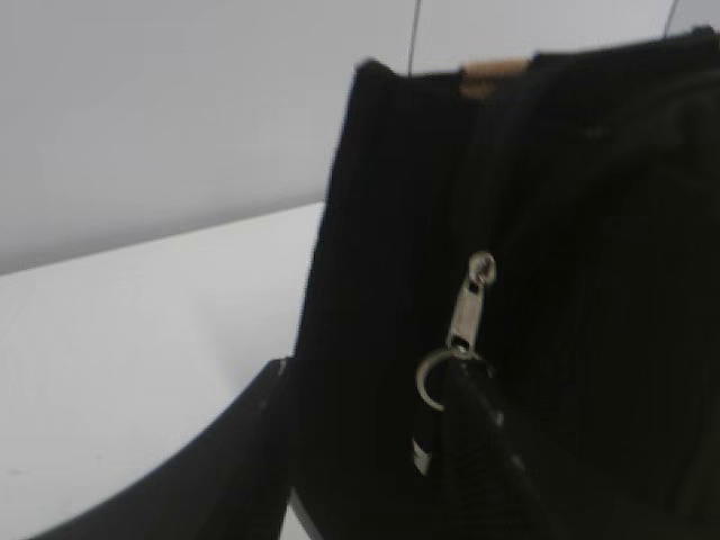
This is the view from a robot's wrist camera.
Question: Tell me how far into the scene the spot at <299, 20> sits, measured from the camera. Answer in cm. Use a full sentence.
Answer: The range from the camera to the spot at <299, 20> is 43.0 cm.

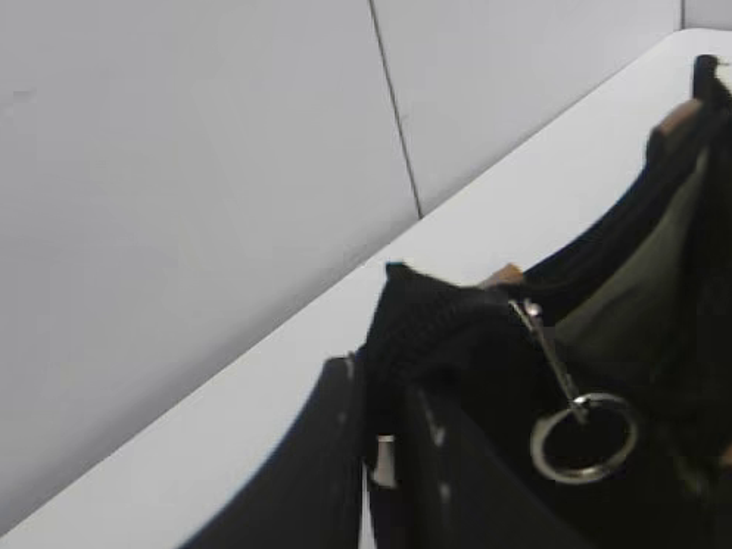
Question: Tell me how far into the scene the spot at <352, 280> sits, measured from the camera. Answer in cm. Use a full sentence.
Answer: The range from the camera to the spot at <352, 280> is 57.8 cm.

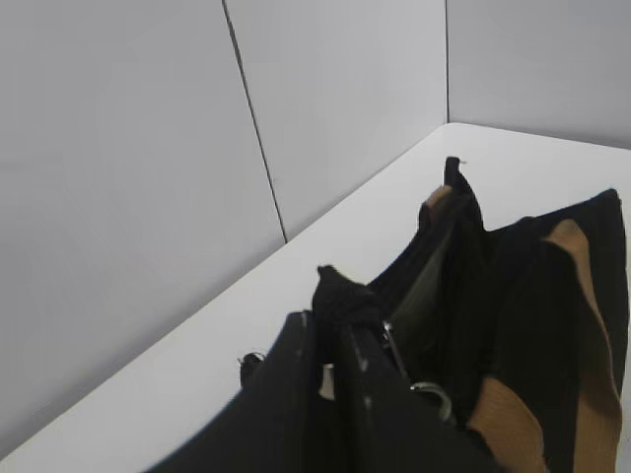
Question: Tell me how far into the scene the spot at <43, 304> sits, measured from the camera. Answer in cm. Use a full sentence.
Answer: The range from the camera to the spot at <43, 304> is 43.6 cm.

